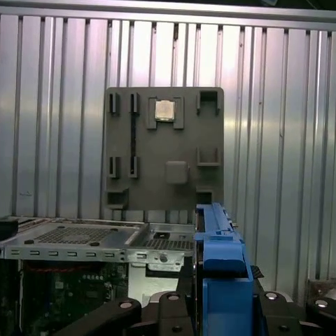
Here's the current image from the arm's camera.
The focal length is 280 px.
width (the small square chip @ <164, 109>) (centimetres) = 3.4
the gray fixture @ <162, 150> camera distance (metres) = 0.489
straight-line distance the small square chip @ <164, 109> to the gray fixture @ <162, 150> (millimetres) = 70
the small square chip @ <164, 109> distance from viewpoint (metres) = 0.476
